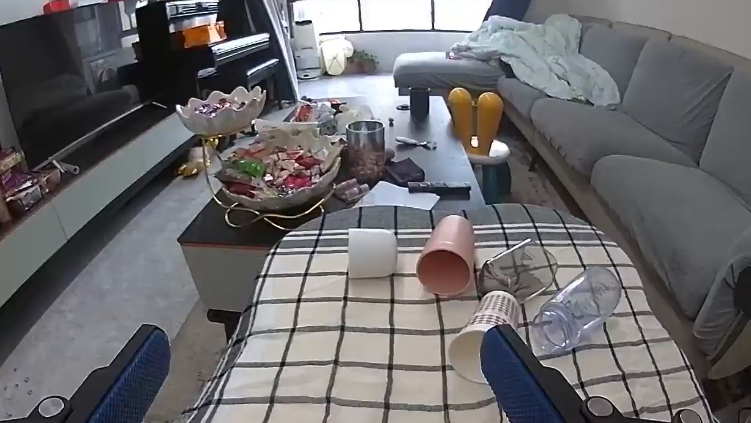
How far is the white cup at pixel (x=373, y=252) away from the coffee table at pixel (x=220, y=228)? Reply in plain English. -> The distance is about 468 mm.
How far is the pink cup at pixel (x=446, y=255) away from the TV cabinet at pixel (x=42, y=209)? Reply in plain English. -> The distance is about 1449 mm.
How far is the checked tablecloth at pixel (x=330, y=393) away from the patterned paper cup at pixel (x=469, y=348)? Reply in plain English. -> The distance is about 152 mm.
Any idea how wide the white cup at pixel (x=373, y=252) is? Reply in plain English. -> I'd put it at 67 mm.
what depth is the pink cup at pixel (x=446, y=255) at
Reply in plain English. -> Its depth is about 456 mm.
